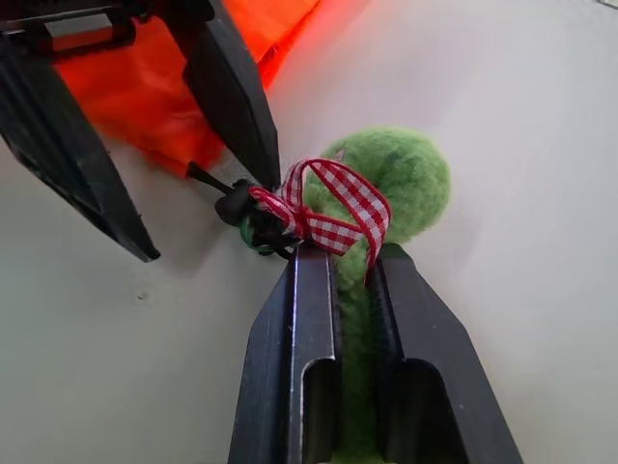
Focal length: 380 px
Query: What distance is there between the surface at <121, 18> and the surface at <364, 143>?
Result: They're about 9.0 centimeters apart.
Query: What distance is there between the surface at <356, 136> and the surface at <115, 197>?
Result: They're about 6.2 centimeters apart.
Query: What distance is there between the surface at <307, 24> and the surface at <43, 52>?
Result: They're about 11.0 centimeters apart.
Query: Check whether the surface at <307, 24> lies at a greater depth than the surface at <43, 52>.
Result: yes
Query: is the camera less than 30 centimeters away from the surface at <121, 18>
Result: yes
